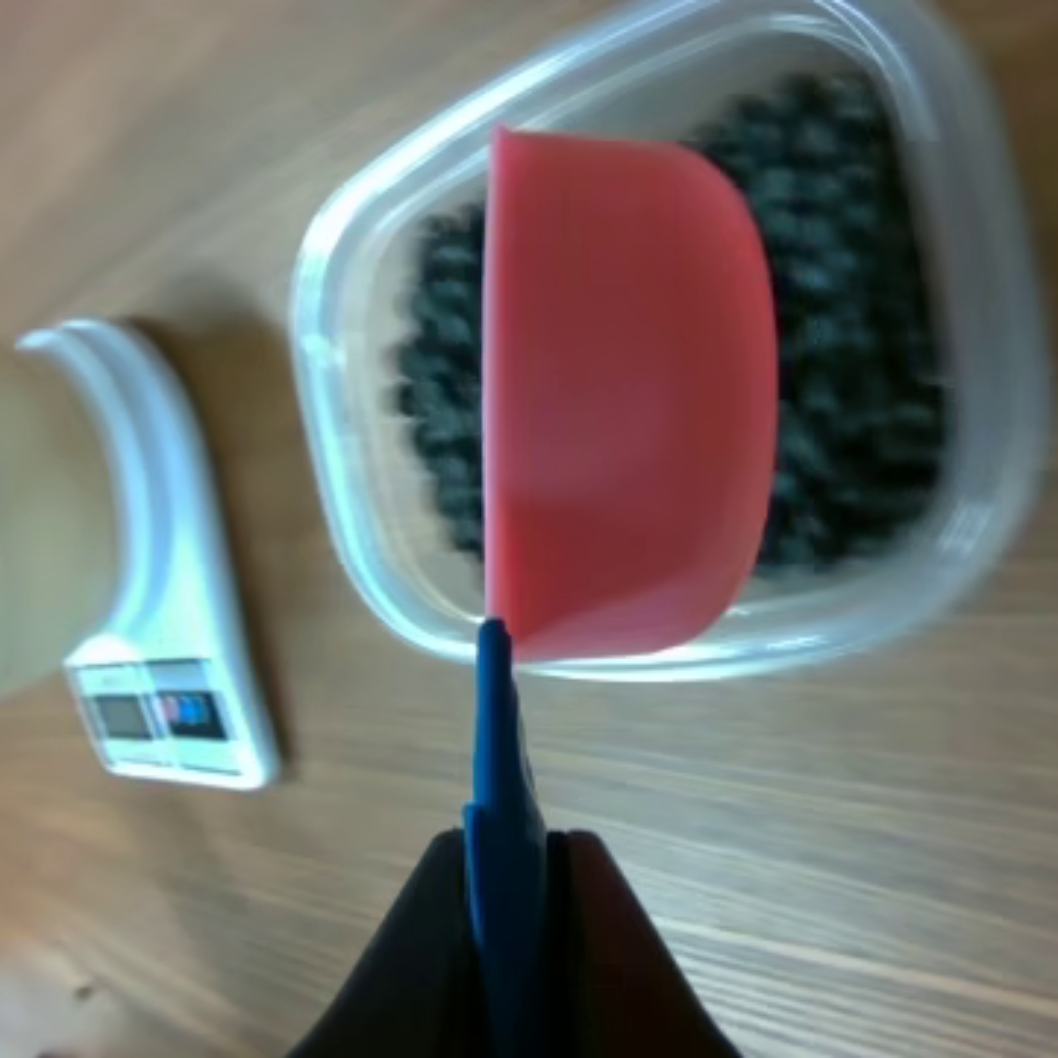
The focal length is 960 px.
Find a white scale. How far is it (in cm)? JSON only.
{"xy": [163, 680], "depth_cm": 43.5}
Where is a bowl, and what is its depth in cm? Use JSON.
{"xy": [639, 77], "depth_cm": 17.6}
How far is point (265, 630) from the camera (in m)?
0.41
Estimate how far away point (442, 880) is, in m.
0.08
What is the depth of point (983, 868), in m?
0.22
